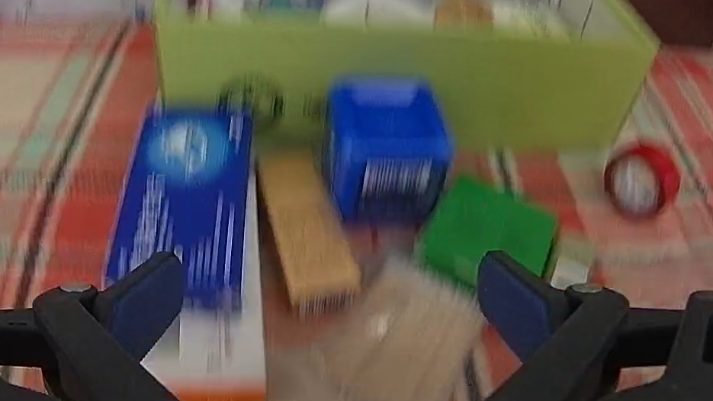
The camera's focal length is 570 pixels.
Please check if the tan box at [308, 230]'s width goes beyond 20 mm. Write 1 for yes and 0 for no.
1
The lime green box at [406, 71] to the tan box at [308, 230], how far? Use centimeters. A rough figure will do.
10 cm.
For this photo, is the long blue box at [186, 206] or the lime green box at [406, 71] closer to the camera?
The long blue box.
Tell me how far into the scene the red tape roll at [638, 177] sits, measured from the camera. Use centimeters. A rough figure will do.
30 cm.
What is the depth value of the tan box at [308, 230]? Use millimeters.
257 mm.
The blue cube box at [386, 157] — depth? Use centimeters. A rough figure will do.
25 cm.
